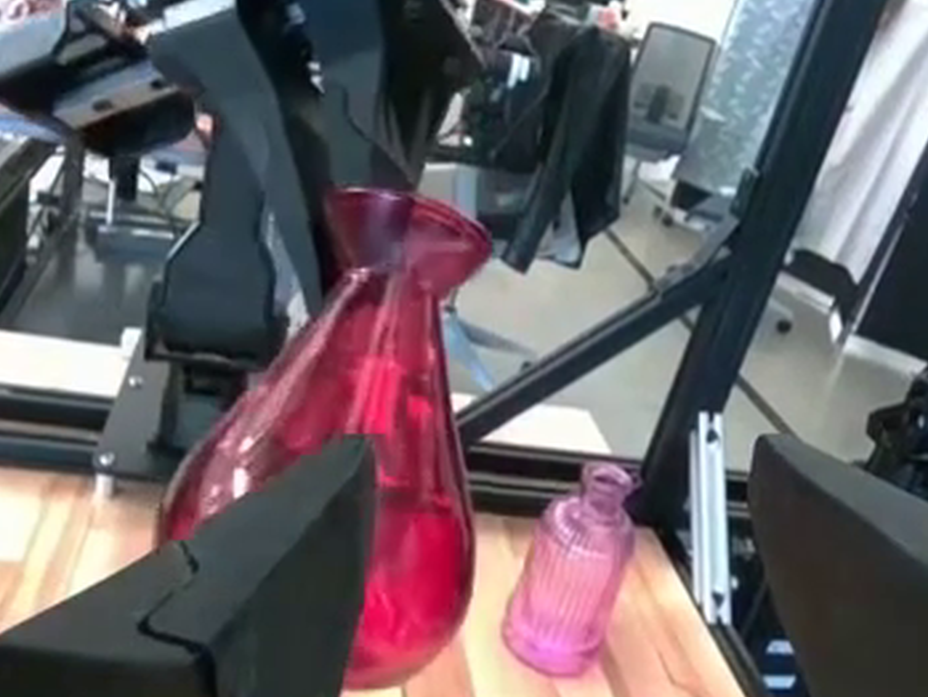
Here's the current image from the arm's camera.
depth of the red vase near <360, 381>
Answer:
Roughly 176 millimetres
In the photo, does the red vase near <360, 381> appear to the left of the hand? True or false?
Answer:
True
